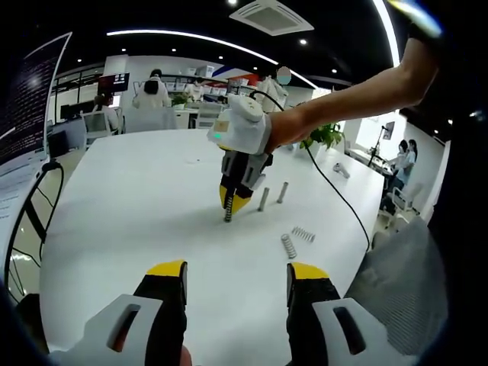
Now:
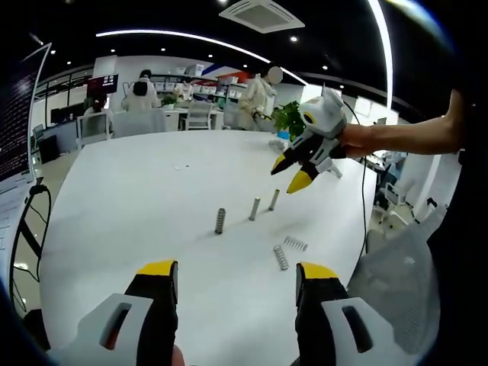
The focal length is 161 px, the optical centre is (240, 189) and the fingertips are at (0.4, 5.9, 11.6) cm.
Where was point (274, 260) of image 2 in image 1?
[282, 249]
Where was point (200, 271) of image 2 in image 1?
[208, 259]
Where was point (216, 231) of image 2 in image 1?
[226, 218]
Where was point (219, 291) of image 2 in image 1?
[225, 279]
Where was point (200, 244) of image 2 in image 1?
[209, 233]
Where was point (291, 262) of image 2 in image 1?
[298, 251]
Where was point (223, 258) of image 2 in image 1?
[230, 246]
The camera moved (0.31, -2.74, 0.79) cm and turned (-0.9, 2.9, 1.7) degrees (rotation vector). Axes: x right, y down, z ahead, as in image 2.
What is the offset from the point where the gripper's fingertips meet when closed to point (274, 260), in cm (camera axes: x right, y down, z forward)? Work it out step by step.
Match in image 1: (282, 249)
Lens distortion: too large to triangulate
Depth: about 27.6 cm
Right of the camera: about 6.5 cm
Down from the camera: about 13.2 cm
From the fingertips = (right, down, depth) - fingertips = (6.5, 13.2, 27.6) - (0.4, 5.9, 11.6) = (6.1, 7.3, 16.0) cm
If I closed now, would that point be between the fingertips? no
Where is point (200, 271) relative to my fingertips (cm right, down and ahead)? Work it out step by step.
Match in image 1: (208, 259)
Lens distortion: too large to triangulate
Depth: about 23.1 cm
Right of the camera: about -6.3 cm
Down from the camera: about 13.2 cm
From the fingertips = (right, down, depth) - fingertips = (-6.3, 13.2, 23.1) - (0.4, 5.9, 11.6) = (-6.7, 7.3, 11.5) cm
If I closed now, would that point be between the fingertips? no
